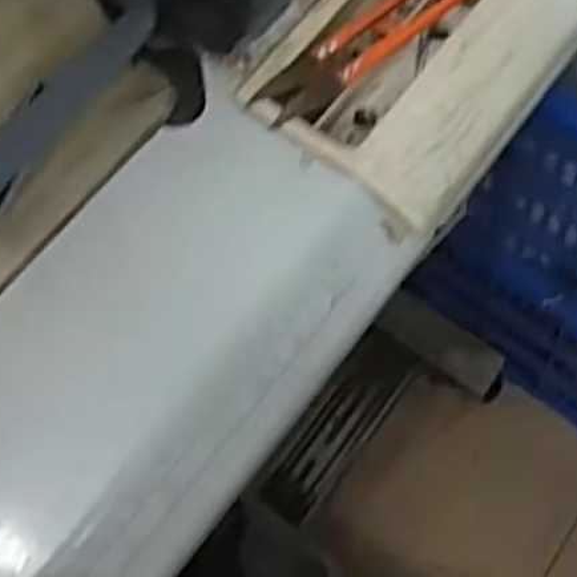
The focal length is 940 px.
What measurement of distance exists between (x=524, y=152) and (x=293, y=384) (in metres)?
0.340

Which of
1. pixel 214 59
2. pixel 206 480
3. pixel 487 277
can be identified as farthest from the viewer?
pixel 487 277

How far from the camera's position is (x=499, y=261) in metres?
0.839

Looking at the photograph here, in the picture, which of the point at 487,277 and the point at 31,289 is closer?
the point at 31,289

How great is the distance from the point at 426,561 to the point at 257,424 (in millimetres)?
669

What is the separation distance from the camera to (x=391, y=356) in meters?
1.043

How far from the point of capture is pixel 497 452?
103.0 centimetres

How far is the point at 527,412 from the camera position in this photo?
1.037 metres

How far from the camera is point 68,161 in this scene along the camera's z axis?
0.425m

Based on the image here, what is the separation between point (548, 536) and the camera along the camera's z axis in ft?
3.297

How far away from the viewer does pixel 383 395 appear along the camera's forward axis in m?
1.041

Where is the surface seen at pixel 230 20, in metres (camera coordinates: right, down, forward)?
(-0.027, -0.125, 0.435)

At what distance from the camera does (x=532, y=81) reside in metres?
0.421

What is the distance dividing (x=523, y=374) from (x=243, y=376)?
70.8cm

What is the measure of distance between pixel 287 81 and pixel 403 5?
6.8cm

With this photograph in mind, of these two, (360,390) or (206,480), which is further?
(360,390)

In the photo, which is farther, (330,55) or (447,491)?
(447,491)

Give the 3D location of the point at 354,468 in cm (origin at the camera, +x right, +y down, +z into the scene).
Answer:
(7.1, 19.0, 102.5)

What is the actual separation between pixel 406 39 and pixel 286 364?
15.9 centimetres

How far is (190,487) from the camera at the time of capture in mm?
386

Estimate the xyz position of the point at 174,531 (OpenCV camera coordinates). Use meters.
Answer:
(-0.043, 0.094, 0.384)

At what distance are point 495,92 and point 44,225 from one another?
20.6cm

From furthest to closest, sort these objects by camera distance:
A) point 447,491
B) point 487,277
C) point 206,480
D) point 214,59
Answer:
1. point 447,491
2. point 487,277
3. point 214,59
4. point 206,480
